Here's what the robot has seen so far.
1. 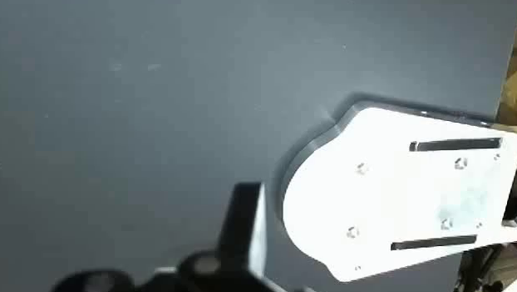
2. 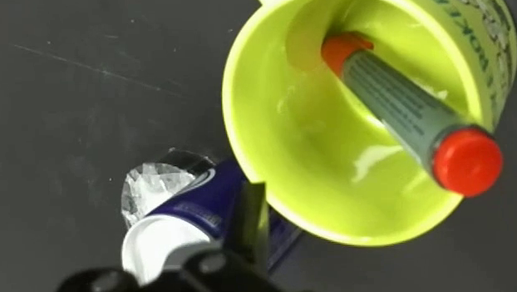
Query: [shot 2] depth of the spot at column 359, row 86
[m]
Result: around 0.212 m
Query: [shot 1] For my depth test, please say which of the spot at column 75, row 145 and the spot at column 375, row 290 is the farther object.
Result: the spot at column 375, row 290
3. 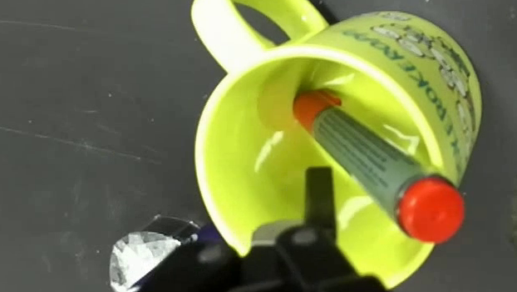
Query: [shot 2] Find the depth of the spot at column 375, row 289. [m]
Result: around 0.319 m
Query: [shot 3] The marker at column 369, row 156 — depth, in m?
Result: around 0.186 m
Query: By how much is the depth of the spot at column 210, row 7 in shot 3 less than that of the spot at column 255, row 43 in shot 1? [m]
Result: 0.284 m
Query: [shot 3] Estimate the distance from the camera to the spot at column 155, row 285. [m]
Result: around 0.109 m
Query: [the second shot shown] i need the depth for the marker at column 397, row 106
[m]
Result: around 0.179 m
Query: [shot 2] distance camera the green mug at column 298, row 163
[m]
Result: around 0.225 m
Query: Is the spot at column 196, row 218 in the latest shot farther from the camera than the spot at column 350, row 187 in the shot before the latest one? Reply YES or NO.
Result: YES
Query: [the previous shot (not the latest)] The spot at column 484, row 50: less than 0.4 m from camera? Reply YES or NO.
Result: YES
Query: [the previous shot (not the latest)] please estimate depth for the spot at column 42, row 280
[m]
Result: around 0.457 m
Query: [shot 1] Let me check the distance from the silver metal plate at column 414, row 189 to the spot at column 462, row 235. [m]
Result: around 0.087 m
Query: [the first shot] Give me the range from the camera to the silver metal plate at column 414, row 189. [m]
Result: around 0.572 m
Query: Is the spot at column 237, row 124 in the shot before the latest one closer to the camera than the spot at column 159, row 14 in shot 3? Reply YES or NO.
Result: YES
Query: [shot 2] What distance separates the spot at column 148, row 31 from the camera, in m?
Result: around 0.329 m
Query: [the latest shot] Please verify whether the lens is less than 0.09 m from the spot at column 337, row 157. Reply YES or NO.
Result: NO
